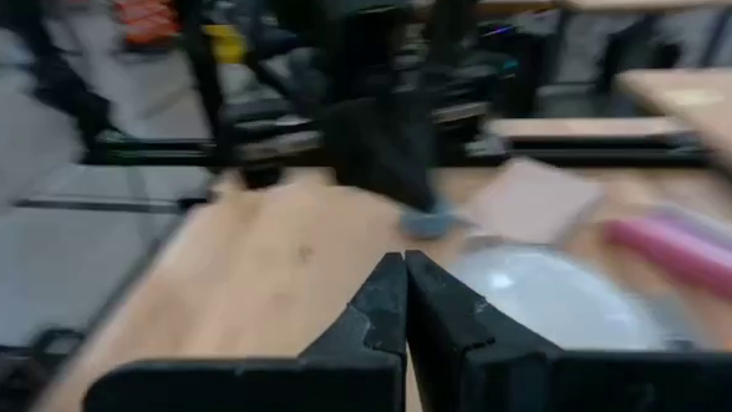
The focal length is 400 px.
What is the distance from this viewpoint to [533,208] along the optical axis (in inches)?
19.30

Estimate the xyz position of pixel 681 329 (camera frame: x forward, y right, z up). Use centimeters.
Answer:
(31.8, 25.1, -9.8)

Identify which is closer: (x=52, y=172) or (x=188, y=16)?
(x=188, y=16)

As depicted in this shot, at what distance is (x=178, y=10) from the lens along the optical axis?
0.534 meters

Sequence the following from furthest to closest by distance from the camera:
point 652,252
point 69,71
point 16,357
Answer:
point 69,71, point 652,252, point 16,357

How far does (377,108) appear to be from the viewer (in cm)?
23.3

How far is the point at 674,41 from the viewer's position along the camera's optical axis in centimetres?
241.8

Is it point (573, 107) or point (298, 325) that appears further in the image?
point (573, 107)

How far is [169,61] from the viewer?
12.299 feet

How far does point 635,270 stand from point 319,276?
1.081ft

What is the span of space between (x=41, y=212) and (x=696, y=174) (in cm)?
234.0

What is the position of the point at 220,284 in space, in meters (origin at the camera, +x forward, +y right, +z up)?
(0.434, -0.156, -0.084)

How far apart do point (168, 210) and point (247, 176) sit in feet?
1.257

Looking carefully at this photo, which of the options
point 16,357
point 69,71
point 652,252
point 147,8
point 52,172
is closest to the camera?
point 16,357

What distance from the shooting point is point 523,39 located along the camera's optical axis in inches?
91.37

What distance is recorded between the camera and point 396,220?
511 mm

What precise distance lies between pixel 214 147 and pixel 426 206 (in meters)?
0.531

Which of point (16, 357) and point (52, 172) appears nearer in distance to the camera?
point (16, 357)

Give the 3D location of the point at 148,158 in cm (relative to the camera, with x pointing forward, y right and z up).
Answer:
(67.1, -36.2, 7.9)

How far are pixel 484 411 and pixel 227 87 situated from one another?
0.622 m

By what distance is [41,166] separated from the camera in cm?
226.4

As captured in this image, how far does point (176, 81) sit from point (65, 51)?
298.3 cm

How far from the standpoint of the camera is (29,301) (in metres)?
1.366
